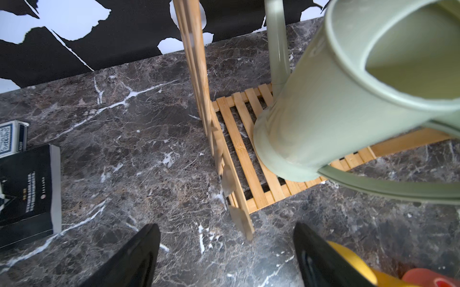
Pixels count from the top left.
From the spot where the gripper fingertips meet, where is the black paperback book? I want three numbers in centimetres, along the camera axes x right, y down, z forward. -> -32.7, -0.9, 18.6
